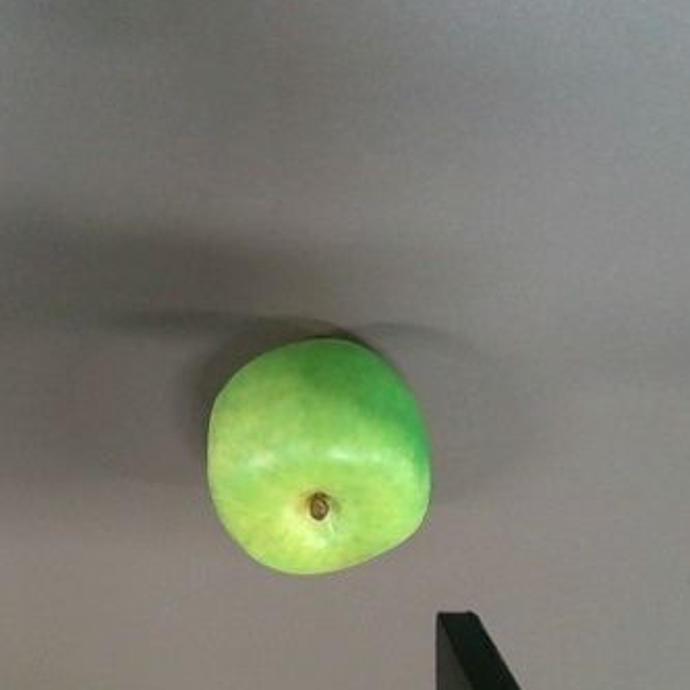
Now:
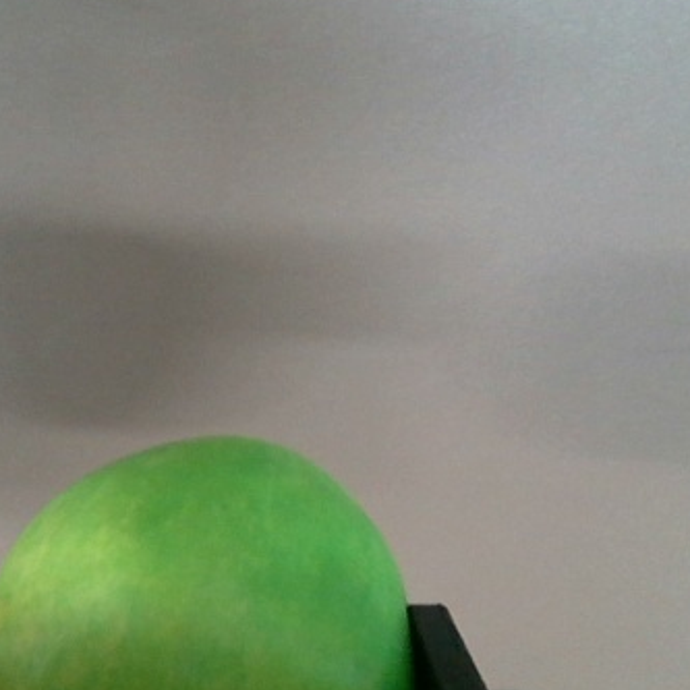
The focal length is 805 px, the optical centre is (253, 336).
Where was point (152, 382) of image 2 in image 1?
out of view
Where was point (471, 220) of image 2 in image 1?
[171, 223]
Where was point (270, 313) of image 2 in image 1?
[6, 308]
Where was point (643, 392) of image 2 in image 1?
hidden
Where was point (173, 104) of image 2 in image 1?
out of view
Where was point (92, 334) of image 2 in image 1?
out of view
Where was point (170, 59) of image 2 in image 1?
out of view
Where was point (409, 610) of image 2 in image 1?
on the gripper
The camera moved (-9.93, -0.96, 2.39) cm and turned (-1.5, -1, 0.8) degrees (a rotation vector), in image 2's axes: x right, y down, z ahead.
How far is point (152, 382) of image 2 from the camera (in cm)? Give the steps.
Match in image 1: out of view, so can't triangulate
Estimated depth ≈ 31.7 cm
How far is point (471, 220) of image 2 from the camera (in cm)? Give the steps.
Match in image 1: (171, 223)
Lens distortion: small
With the camera's turn undone = (171, 223) rotated by (1.5, 1, -0.8) degrees = (183, 203)
Disparity in x = 183 - 471 = -288 px
Pixels from centre = 183 - 253 = -70 px
Depth = (focal length · move right - pixels from centre · move ahead) / disparity = (805 · (-9.93) - (-70) · 2.39) / (-288) = (-7993.65 - (-167.3)) / (-288) = -7826.35 / (-288) = 27.2 cm
